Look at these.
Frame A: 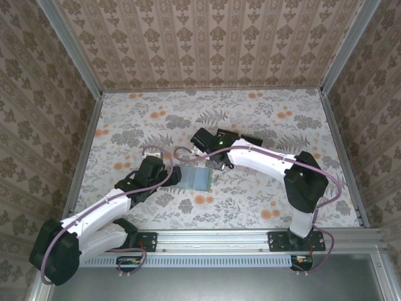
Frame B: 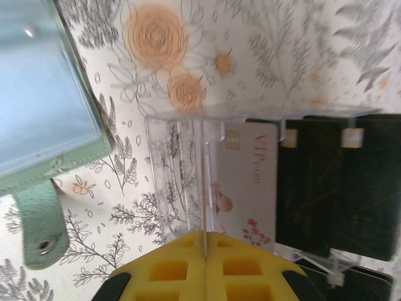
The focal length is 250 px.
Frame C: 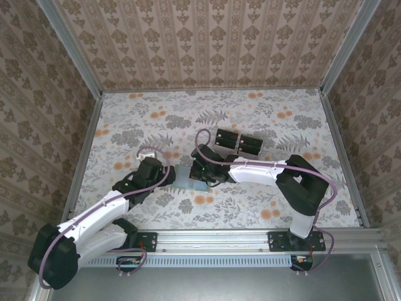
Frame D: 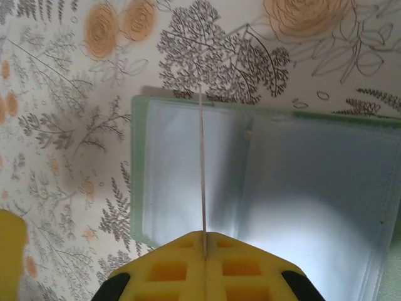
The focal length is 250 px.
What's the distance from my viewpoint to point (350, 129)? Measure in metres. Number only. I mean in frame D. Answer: 0.106
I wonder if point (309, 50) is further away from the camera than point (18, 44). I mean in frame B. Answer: yes
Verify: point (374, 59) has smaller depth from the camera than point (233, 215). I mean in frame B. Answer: no
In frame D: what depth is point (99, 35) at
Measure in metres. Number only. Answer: 0.185
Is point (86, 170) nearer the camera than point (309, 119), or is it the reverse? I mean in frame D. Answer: point (309, 119)
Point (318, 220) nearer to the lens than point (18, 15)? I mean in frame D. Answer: yes
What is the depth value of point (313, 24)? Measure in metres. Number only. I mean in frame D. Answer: 0.108
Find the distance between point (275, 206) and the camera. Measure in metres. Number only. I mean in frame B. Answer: 0.147
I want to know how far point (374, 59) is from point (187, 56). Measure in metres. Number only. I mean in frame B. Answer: 0.228
